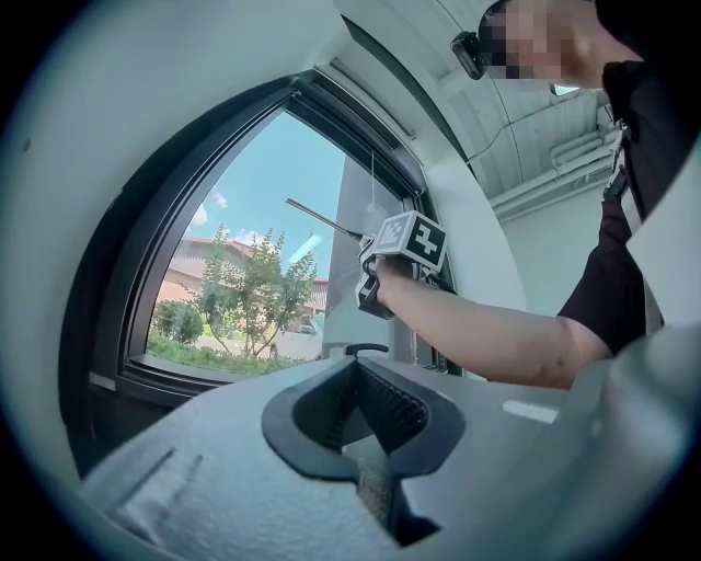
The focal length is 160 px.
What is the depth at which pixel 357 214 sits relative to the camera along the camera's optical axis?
1.829ft

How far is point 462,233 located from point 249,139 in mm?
747

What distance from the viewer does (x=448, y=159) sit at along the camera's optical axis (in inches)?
27.70

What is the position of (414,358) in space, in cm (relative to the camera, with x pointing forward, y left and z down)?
(49.9, -20.1, 27.4)

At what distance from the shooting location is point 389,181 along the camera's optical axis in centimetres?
67.6

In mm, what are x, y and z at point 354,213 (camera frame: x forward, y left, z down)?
(546, -1, -218)

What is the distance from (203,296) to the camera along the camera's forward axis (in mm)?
232

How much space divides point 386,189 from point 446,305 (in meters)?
0.70

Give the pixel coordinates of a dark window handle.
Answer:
[354, 348]

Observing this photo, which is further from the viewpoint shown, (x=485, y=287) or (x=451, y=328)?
(x=485, y=287)

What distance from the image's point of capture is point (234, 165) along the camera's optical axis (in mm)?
290

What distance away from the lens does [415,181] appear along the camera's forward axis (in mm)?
684

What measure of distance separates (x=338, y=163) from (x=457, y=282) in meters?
0.62

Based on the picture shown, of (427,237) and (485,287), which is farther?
(485,287)

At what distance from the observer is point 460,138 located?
101.6 cm

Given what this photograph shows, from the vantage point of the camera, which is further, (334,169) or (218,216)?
(334,169)

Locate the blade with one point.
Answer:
(306, 209)

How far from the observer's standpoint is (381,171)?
629mm

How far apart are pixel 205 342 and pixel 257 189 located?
341mm
